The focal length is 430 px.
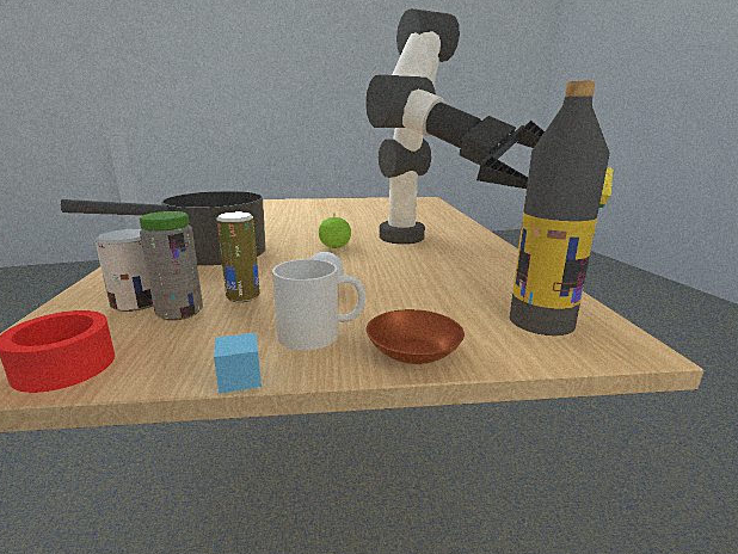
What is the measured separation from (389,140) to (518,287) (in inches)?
19.40

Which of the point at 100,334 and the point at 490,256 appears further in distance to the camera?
the point at 490,256

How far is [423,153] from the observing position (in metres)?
0.945

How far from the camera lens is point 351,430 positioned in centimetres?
170.0

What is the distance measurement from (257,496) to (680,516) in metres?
1.349

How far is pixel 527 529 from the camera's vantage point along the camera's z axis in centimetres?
129.1

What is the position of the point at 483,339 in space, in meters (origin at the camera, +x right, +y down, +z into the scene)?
(0.149, 0.082, 0.557)

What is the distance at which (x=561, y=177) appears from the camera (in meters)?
0.503

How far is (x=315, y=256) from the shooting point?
2.284 ft

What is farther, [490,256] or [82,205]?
[490,256]

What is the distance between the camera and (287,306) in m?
0.512

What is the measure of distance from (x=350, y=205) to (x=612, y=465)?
1.318 m

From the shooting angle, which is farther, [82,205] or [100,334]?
[82,205]

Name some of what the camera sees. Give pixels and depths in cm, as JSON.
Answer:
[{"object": "jar", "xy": [171, 264], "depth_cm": 57.2}, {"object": "bowl", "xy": [414, 336], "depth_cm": 55.5}, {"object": "can", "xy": [239, 256], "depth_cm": 63.7}]

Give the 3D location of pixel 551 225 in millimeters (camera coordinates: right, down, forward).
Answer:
(223, -64, 524)

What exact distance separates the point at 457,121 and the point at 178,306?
498 mm

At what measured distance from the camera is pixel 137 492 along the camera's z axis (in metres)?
1.406

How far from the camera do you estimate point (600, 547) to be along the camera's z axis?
1.239 meters
